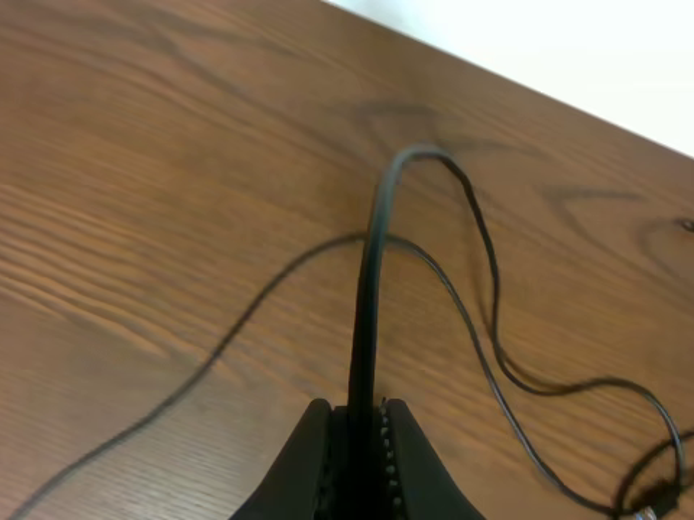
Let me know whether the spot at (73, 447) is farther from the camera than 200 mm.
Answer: yes
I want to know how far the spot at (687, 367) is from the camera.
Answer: 412 mm
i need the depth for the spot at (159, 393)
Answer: 348 mm
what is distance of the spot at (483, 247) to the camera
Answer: 411 mm
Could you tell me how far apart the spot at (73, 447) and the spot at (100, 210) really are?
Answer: 176 mm
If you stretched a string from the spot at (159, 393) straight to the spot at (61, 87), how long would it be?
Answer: 264 mm
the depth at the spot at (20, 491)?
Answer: 322 mm
